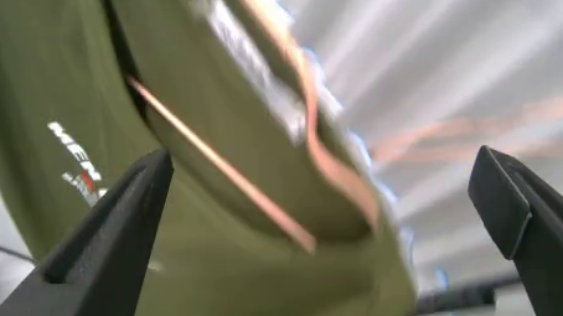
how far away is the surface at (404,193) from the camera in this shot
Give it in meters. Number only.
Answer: 1.41
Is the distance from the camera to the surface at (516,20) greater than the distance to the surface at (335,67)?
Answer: No.
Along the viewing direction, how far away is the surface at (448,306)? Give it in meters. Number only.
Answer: 0.57
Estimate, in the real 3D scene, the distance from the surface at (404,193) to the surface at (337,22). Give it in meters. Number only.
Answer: 0.67
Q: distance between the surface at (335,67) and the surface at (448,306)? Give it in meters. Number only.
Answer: 1.11
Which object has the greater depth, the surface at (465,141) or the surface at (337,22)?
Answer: surface at (337,22)
